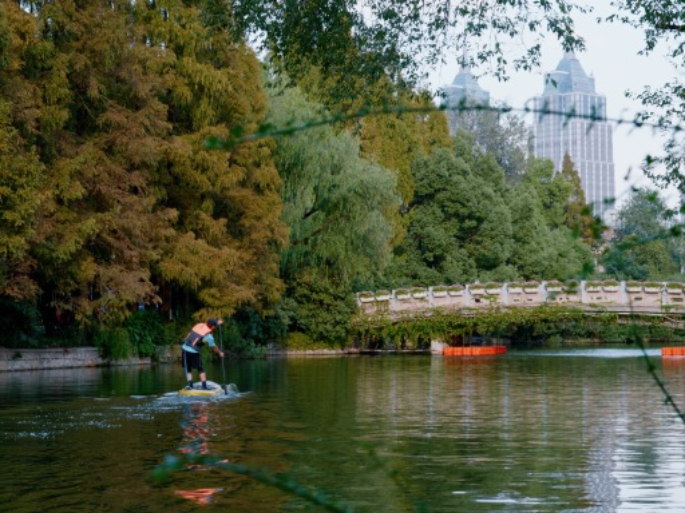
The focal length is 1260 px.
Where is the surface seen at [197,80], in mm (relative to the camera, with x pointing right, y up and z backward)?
(-4543, 5511, -39752)

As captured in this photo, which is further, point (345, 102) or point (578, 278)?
point (345, 102)

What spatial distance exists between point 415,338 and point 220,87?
16.3 m

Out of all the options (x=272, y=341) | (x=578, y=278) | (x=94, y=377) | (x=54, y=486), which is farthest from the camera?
(x=272, y=341)

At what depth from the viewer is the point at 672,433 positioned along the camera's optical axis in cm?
1588

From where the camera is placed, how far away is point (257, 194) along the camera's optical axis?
143 ft

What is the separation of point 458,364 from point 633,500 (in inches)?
1177

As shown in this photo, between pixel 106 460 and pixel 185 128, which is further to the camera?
pixel 185 128

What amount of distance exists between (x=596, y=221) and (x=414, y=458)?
9.18m

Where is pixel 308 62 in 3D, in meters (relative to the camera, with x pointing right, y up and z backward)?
(-0.42, 2.38, -15.45)

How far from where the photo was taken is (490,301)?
49230 millimetres

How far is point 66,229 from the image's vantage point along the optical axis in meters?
34.1

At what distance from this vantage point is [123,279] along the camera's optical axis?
36.0 m

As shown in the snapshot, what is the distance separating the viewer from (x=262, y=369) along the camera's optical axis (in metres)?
36.3

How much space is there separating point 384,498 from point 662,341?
5927 cm

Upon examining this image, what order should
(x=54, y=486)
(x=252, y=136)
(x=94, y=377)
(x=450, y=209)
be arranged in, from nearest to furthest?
(x=252, y=136), (x=54, y=486), (x=94, y=377), (x=450, y=209)

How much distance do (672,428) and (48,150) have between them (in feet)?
74.5

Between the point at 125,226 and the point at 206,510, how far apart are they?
88.7ft

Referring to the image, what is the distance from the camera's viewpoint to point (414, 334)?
165 feet

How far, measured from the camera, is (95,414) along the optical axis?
19.1 meters

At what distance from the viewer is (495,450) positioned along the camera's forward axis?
45.9 ft

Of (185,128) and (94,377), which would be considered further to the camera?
(185,128)

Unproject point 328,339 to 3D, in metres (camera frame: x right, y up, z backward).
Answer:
(-0.56, -3.34, -50.49)
